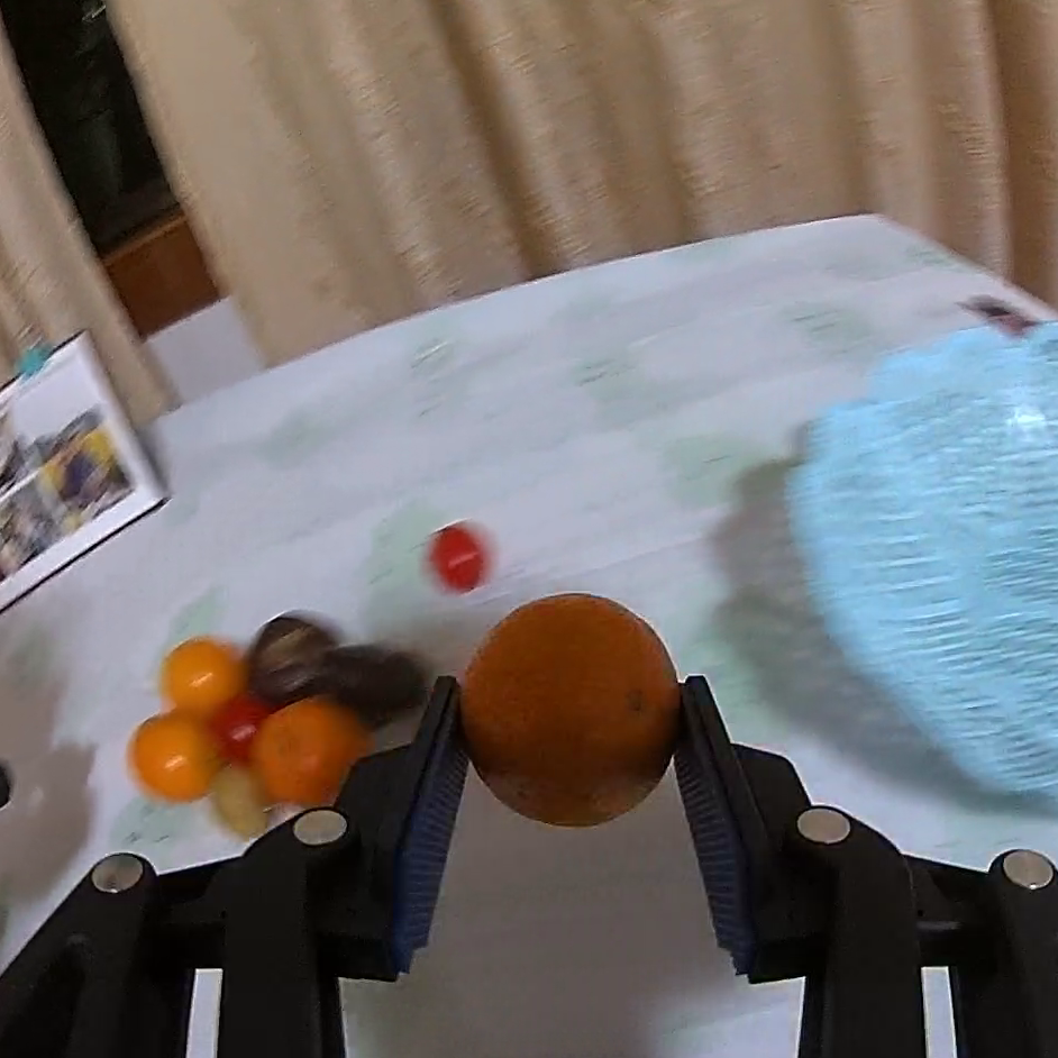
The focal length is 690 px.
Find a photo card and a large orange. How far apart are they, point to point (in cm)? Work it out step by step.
Photo card: at (10, 508), depth ≈ 39.3 cm
Large orange: at (569, 705), depth ≈ 10.6 cm
Gap in the image plane ≈ 41.6 cm
Depth gap = 39.3 - 10.6 = 28.7 cm
Total distance = √(gap in the image plane² + depth gap²) = √(41.6² + 28.7²) = 50.5 cm
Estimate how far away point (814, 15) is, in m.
0.565
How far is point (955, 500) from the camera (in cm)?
22.4
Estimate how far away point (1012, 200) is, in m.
0.679
